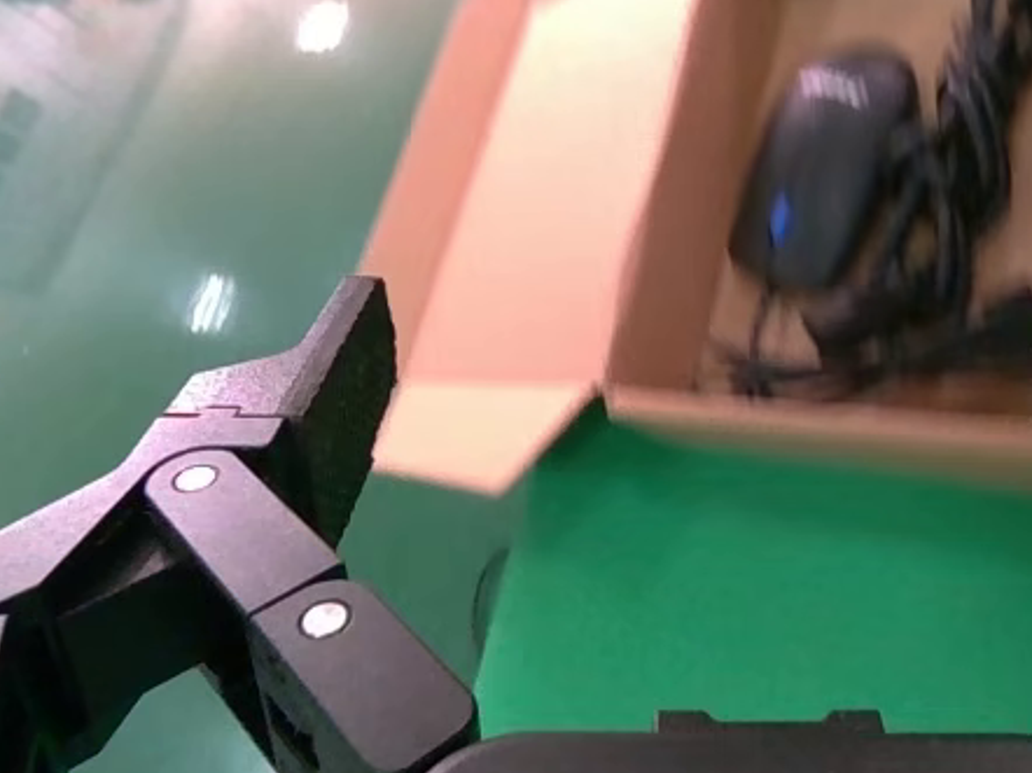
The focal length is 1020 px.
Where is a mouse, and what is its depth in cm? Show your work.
Position in the image: (825, 155)
Edges: (759, 276), (890, 50)
Apparent size = √((890 − 759)² + (276 − 50)²) = 261 px
True size ≈ 10.7 cm
Distance = focal length × true size ÷ apparent size = 1020 × 10.7 ÷ 261 = 41.8 cm
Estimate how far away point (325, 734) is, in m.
0.079
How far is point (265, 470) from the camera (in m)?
0.114
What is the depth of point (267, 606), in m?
0.088
